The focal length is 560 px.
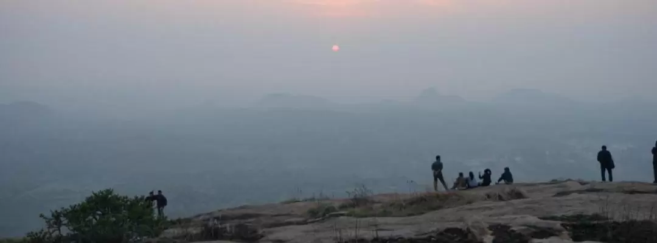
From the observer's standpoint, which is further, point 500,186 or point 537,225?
point 500,186

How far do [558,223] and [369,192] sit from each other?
36.8 ft

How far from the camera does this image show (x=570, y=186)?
1811 centimetres

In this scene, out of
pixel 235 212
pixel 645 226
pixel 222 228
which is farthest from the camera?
pixel 235 212

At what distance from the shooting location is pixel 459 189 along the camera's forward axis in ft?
65.5

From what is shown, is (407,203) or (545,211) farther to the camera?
(407,203)

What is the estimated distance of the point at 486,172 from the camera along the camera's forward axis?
850 inches

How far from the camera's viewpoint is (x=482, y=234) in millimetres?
8953

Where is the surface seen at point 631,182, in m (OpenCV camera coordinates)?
(9.85, 1.98, 18.08)

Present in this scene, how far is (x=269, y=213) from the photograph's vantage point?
55.9 ft

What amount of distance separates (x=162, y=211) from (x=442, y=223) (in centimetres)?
1429

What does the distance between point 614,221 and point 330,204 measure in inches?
324

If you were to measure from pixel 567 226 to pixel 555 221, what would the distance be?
0.41 m

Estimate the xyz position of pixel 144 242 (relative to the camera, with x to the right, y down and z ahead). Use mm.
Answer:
(-3563, 2344, 10758)

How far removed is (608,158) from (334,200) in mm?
10610

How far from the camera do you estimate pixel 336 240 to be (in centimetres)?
919

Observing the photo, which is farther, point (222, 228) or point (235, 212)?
point (235, 212)

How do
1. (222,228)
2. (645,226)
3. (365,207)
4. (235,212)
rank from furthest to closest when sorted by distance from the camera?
(235,212), (365,207), (222,228), (645,226)

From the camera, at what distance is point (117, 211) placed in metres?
12.3

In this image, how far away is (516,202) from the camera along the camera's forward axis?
12.5 meters

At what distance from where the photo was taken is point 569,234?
891cm

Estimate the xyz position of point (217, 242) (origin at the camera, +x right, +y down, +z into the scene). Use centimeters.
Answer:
(-199, 216, 995)

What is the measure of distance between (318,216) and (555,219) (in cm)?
566
